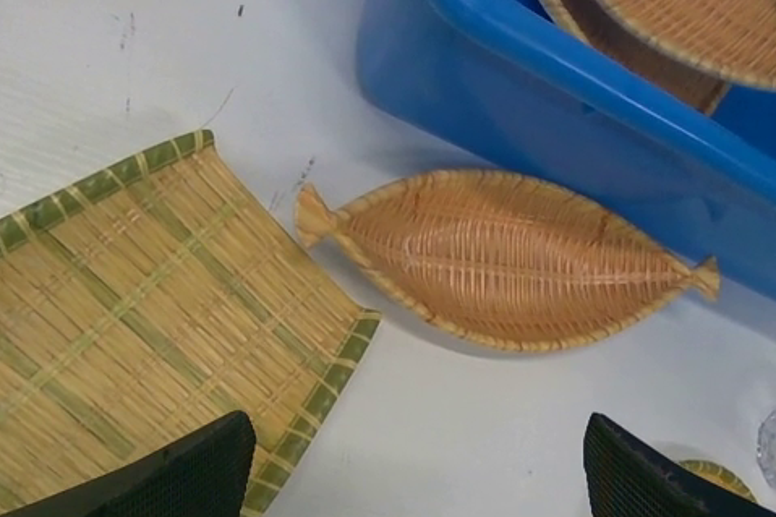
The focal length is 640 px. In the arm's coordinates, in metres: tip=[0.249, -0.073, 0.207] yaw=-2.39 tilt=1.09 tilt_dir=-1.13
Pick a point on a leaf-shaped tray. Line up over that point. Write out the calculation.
Leaf-shaped tray: pixel (503, 258)
Going straight down, the gripper lands at: (234, 426)
Offset right in the picture ≈ 0.156 m
Offset up in the picture ≈ 0.106 m
Picture right, in the arm's axes = (cos(yaw), sin(yaw)) = (cos(-2.39), sin(-2.39)) = (-0.731, -0.683)
Picture up, in the arm's axes = (-sin(yaw), cos(yaw)) = (0.683, -0.731)
Move = offset right × picture right + offset up × picture up = 0.156 × (-0.731, -0.683) + 0.106 × (0.683, -0.731) = (-0.042, -0.184) m
New position = tip + move = (0.249, -0.073) + (-0.042, -0.184) = (0.207, -0.257) m
Length of the move = √((-0.042)² + (-0.184)²) = 0.189 m
Lined up before the move (within 0.02 m)? 0.189 ≥ 0.02, so no
